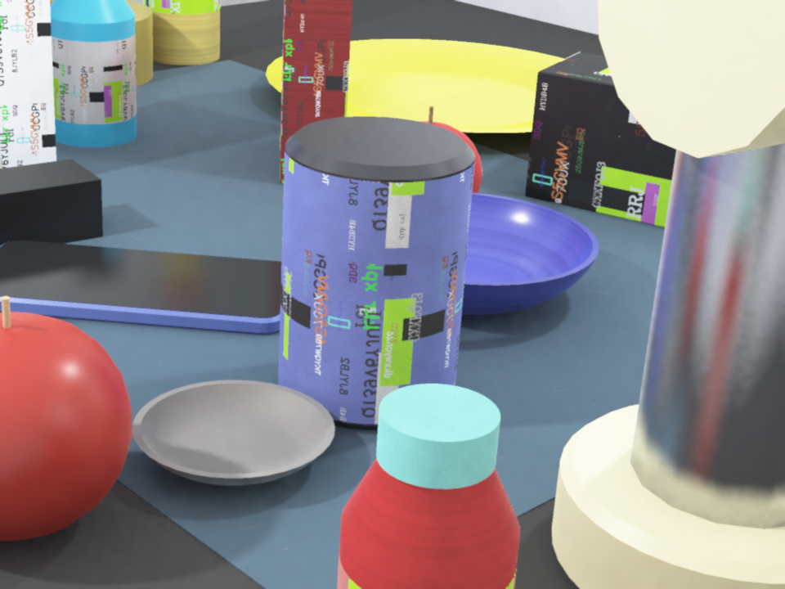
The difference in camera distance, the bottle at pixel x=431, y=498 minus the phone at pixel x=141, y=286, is -30.8 centimeters.
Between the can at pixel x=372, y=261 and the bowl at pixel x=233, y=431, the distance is 8.6 centimeters.
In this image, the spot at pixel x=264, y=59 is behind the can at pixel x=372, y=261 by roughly 59.3 centimeters.
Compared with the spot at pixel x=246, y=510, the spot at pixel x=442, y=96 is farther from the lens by 52.4 centimeters.
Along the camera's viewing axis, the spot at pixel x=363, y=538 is 33.0 centimeters out.
